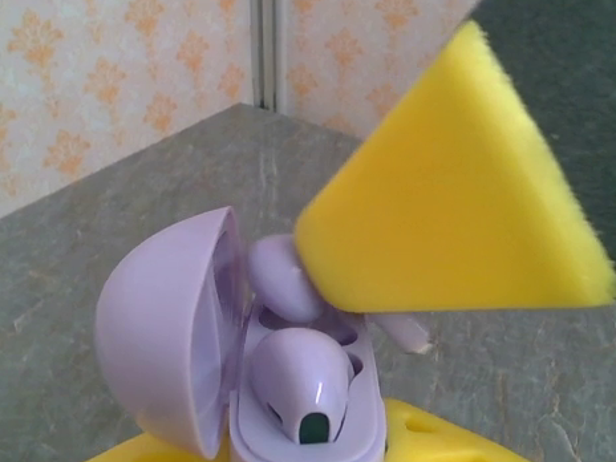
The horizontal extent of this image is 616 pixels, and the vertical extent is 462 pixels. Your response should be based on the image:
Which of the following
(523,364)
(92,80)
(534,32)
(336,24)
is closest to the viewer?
(534,32)

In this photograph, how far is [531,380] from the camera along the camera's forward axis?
0.389 m

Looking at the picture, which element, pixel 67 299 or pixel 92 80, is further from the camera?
pixel 92 80

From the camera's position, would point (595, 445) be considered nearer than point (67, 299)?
Yes

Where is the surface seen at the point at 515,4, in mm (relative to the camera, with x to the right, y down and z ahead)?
(22, -24, 55)

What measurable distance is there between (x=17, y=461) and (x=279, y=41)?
2.099 ft

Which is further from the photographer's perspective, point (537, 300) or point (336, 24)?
point (336, 24)

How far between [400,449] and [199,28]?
0.706 metres

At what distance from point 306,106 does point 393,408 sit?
0.774m

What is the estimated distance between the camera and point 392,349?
1.344 feet

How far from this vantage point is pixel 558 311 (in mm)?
452

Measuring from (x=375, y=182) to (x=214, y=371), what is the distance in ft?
0.108

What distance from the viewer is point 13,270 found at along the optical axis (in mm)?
472

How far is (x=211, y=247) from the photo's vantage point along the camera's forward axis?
0.071 m

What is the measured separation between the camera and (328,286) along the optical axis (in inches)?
2.99

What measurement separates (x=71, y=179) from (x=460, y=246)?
2.015 feet

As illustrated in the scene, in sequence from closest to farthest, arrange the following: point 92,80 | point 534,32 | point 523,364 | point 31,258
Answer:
point 534,32 → point 523,364 → point 31,258 → point 92,80

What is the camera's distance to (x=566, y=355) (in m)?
0.410

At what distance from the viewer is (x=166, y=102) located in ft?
2.248

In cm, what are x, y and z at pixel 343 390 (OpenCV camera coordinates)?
(0.4, 2.0, 6.4)

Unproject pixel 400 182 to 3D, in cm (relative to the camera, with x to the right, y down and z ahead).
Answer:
(1.1, -0.6, 6.3)

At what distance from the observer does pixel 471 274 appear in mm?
63

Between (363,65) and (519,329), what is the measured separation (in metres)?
0.445
